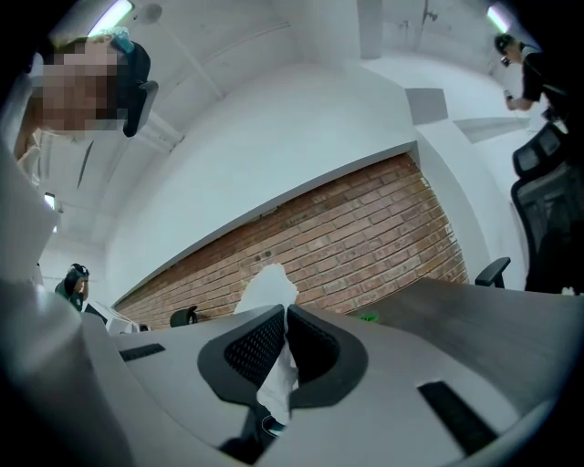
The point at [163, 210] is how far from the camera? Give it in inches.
36.6in

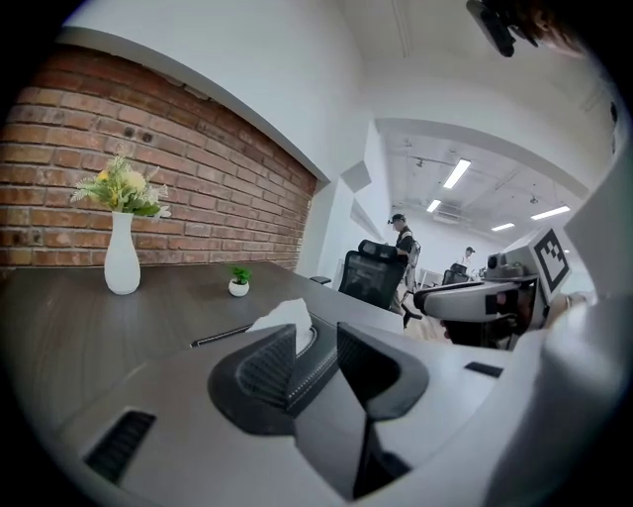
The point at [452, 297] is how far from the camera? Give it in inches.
4.4in

